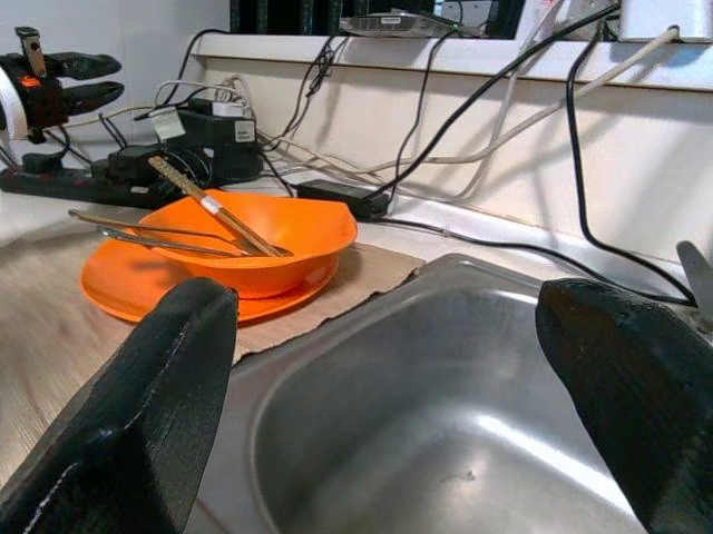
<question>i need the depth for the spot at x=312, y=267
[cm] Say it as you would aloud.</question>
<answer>Thirty-six centimetres</answer>
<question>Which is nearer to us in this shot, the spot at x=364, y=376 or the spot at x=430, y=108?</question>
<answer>The spot at x=364, y=376</answer>
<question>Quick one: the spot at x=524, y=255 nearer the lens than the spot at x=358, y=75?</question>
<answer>Yep</answer>
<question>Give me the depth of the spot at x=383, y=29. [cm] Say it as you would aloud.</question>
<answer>Fifty-four centimetres</answer>
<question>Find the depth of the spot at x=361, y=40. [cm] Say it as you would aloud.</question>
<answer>Sixty-one centimetres</answer>
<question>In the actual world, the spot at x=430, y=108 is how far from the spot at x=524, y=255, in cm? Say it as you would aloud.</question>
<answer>Twenty-three centimetres</answer>
